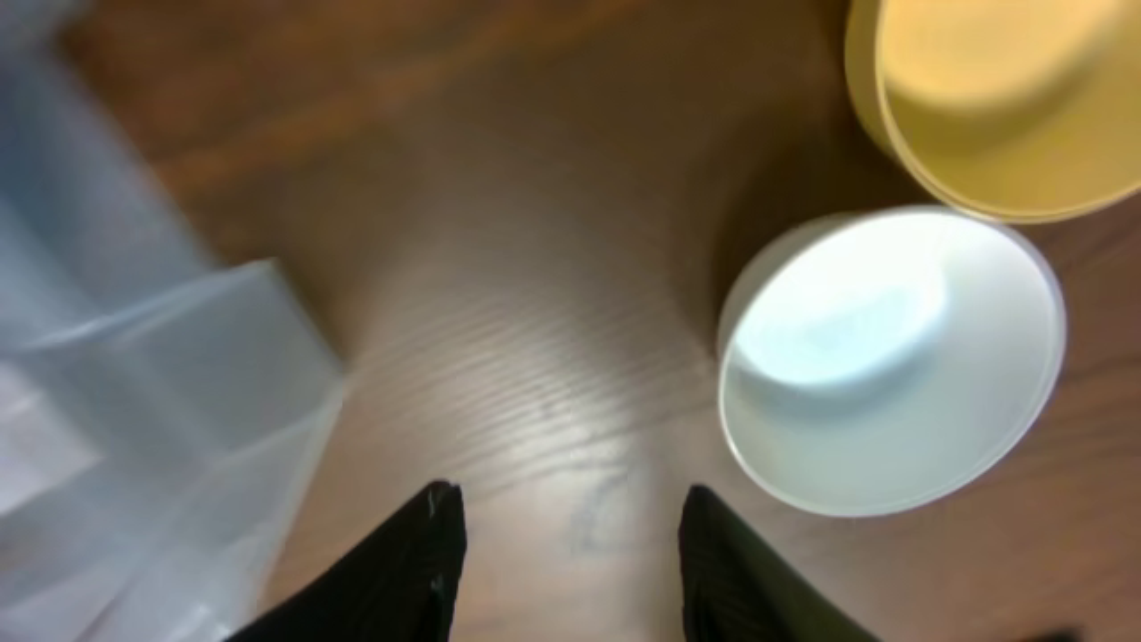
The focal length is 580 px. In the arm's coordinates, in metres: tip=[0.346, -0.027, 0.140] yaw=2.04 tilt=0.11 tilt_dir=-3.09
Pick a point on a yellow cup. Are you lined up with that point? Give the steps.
Yellow cup: pixel (995, 81)
Spot straight below the gripper: (551, 286)
Error right in the image ≈ 0.161 m
Error up in the image ≈ 0.079 m
Image right, in the arm's axes = (cos(yaw), sin(yaw)) = (cos(2.04), sin(2.04)) = (-0.452, 0.892)
Image up, in the arm's axes = (-sin(yaw), cos(yaw)) = (-0.892, -0.452)
Move = error right * image right + error up * image up = 0.161 * (-0.452, 0.892) + 0.079 * (-0.892, -0.452) = (-0.143, 0.108) m
Goal = tip + move = (0.346, -0.027) + (-0.143, 0.108) = (0.203, 0.081) m
Length of the move = sqrt((-0.143)^2 + 0.108^2) = 0.179 m
Lined up (within 0.02 m)? 0.179 >= 0.02, so no
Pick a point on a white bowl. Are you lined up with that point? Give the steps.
White bowl: pixel (894, 330)
Spot straight below the gripper: (551, 286)
Error right in the image ≈ 0.145 m
Error up in the image ≈ -0.019 m
Image right, in the arm's axes = (cos(yaw), sin(yaw)) = (cos(2.04), sin(2.04)) = (-0.452, 0.892)
Image up, in the arm's axes = (-sin(yaw), cos(yaw)) = (-0.892, -0.452)
Move = error right * image right + error up * image up = 0.145 * (-0.452, 0.892) + (-0.019) * (-0.892, -0.452) = (-0.049, 0.138) m
Goal = tip + move = (0.346, -0.027) + (-0.049, 0.138) = (0.297, 0.111) m
Length of the move = sqrt((-0.049)^2 + 0.138^2) = 0.146 m
Lined up (within 0.02 m)? 0.146 >= 0.02, so no
